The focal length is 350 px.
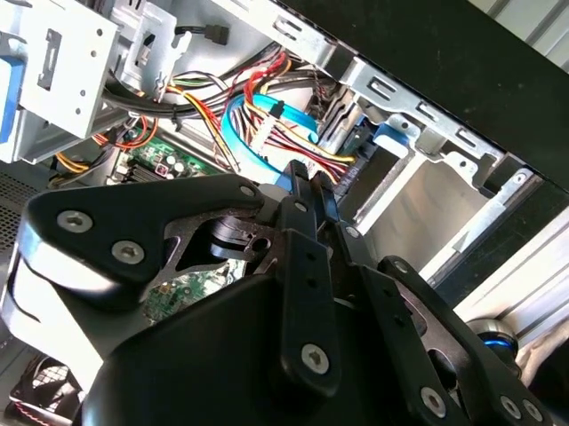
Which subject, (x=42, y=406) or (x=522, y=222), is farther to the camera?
(x=42, y=406)

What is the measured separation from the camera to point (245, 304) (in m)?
0.079

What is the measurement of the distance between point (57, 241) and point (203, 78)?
26.4cm

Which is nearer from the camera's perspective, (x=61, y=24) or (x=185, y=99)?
(x=61, y=24)

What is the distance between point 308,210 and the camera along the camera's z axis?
0.402 ft

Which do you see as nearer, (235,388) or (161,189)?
(235,388)

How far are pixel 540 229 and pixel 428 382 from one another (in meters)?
0.138

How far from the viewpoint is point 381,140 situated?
170mm

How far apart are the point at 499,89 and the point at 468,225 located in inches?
2.70

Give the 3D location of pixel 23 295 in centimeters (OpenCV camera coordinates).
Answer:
(-5.7, 1.9, 7.7)

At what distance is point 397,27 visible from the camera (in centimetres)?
13.6

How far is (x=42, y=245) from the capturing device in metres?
0.065

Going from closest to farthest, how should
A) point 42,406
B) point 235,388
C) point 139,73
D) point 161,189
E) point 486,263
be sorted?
point 235,388 < point 161,189 < point 486,263 < point 139,73 < point 42,406

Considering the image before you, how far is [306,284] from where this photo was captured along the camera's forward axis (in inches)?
3.25

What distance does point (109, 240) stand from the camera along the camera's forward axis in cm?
7.2

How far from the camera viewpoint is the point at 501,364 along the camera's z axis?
95mm

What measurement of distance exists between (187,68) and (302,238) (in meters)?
0.271

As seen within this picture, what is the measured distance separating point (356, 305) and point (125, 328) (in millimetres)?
58

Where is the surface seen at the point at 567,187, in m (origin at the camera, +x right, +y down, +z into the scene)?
(0.130, -0.011, 0.159)

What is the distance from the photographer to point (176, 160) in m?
0.340

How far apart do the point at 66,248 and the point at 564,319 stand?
20.46 inches

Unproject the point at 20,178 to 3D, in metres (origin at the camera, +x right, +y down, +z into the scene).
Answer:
(-0.253, -0.031, 0.335)

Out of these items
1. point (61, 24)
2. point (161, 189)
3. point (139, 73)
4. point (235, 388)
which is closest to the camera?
point (235, 388)
